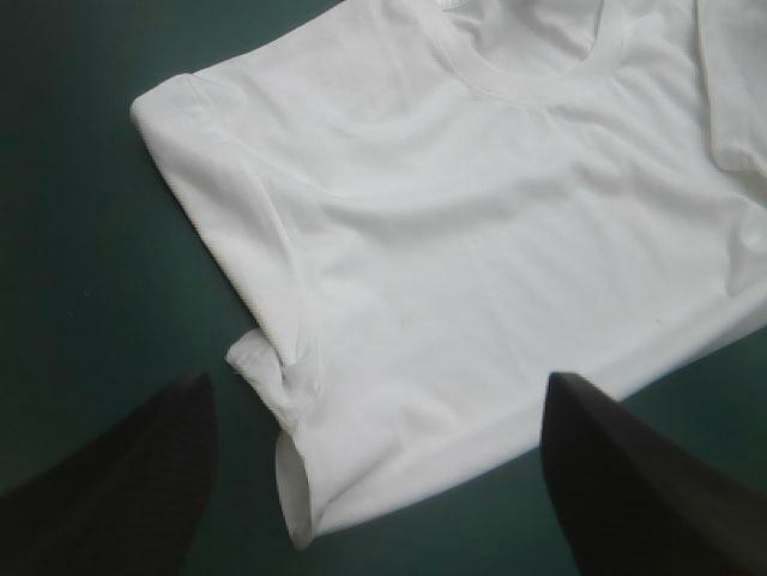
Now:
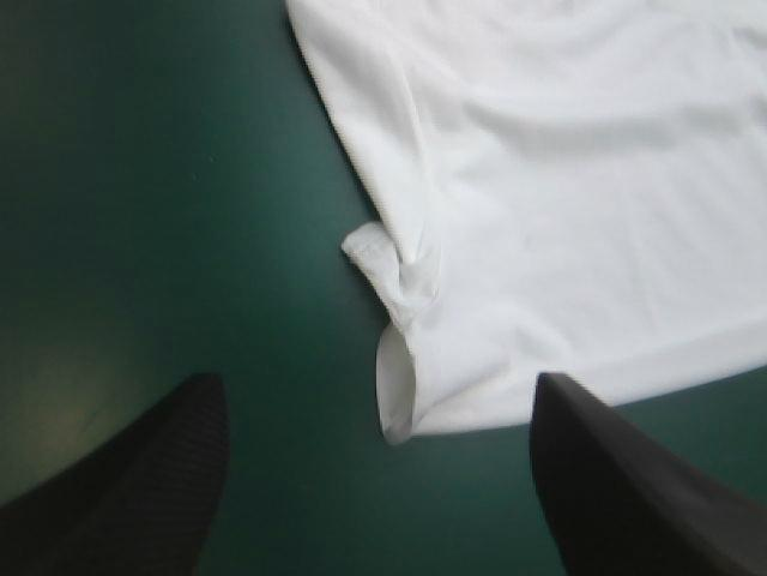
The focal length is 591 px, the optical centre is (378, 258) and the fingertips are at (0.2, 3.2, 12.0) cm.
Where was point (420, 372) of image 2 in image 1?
[311, 470]
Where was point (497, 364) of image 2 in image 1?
[389, 447]
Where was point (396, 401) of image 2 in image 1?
[297, 504]
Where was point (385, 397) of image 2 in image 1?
[287, 502]
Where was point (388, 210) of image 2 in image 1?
[265, 316]
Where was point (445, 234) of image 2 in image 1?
[320, 331]
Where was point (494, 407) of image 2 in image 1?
[392, 490]
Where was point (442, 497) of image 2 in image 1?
out of view
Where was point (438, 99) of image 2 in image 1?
[298, 205]
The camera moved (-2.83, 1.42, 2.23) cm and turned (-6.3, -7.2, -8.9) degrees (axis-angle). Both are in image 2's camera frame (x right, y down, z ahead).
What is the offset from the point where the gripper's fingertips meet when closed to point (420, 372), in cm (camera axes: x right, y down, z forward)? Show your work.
Match in image 1: (311, 470)
Lens distortion: small
With the camera's turn undone = (311, 470) rotated by (6.3, 7.2, 8.9) degrees = (361, 391)
Shift in x = 361 - 420 = -59 px
Pixels from centre = 361 - 378 = -17 px
Depth = (focal length * move right - pixels from centre * move ahead) / shift = (591 * (-2.83) - (-17) * 2.23) / (-59) = (-1672.53 - (-37.91)) / (-59) = -1634.62 / (-59) = 27.7 cm
Right of the camera = (x - centre x) * depth / focal length = (420 - 378) * 27.7 / 591 = 2.0 cm
Down from the camera = (y - centre y) * depth / focal length = (372 - 258) * 27.7 / 591 = 5.3 cm
From the fingertips = (right, down, depth) - fingertips = (2.0, 5.3, 27.7) - (0.2, 3.2, 12.0) = (1.8, 2.1, 15.7) cm
If I closed now, would that point be between the fingertips? no
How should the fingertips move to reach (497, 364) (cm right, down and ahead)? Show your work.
Match in image 1: (389, 447)
Lens distortion: small
With the camera's turn undone = (389, 447) rotated by (6.3, 7.2, 8.9) degrees = (438, 384)
Shift in x = 438 - 497 = -59 px
Pixels from centre = 438 - 378 = 60 px
Depth = (focal length * move right - pixels from centre * move ahead) / shift = (591 * (-2.83) - 60 * 2.23) / (-59) = (-1672.53 - 133.8) / (-59) = -1806.33 / (-59) = 30.6 cm
Right of the camera = (x - centre x) * depth / focal length = (497 - 378) * 30.6 / 591 = 6.2 cm
Down from the camera = (y - centre y) * depth / focal length = (364 - 258) * 30.6 / 591 = 5.5 cm
From the fingertips = (right, down, depth) - fingertips = (6.2, 5.5, 30.6) - (0.2, 3.2, 12.0) = (6.0, 2.3, 18.6) cm
If I closed now, would that point be between the fingertips? no
